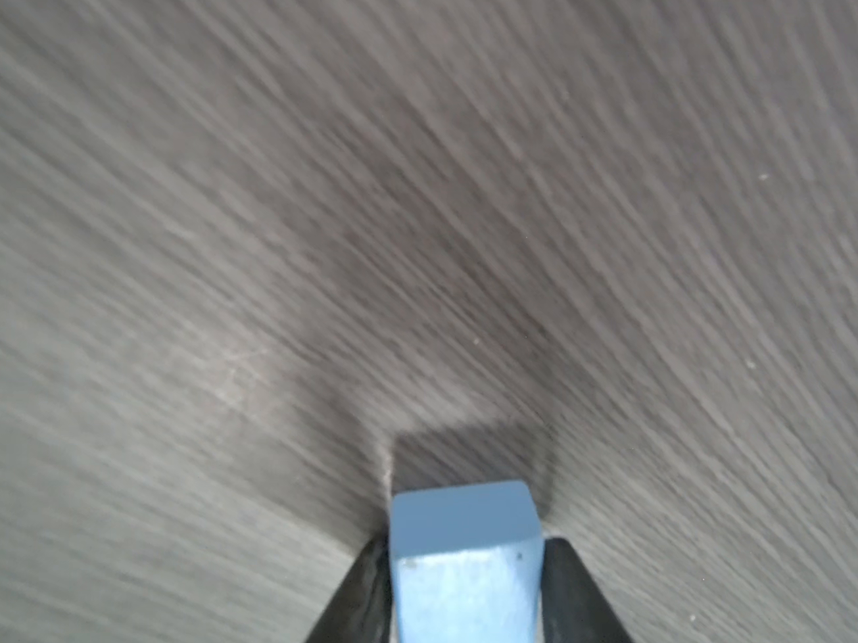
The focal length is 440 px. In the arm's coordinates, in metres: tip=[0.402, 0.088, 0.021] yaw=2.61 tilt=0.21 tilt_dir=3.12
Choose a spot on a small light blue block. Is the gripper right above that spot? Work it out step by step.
Small light blue block: at (467, 540)
Going straight down, the gripper lands at: (458, 567)
Error right in the picture: about 0.000 m
Error up in the picture: about 0.017 m
Picture right, in the arm's axes = (cos(yaw), sin(yaw)) = (cos(2.61), sin(2.61)) = (-0.862, 0.507)
Picture up, in the arm's axes = (-sin(yaw), cos(yaw)) = (-0.507, -0.862)
Move = error right * picture right + error up * picture up = 0.000 * (-0.862, 0.507) + 0.017 * (-0.507, -0.862) = (-0.009, -0.015) m
New position = tip + move = (0.402, 0.088) + (-0.009, -0.015) = (0.393, 0.073) m
Length of the move = sqrt((-0.009)^2 + (-0.015)^2) = 0.017 m
Lined up (within 0.02 m)? 0.017 < 0.02, so yes
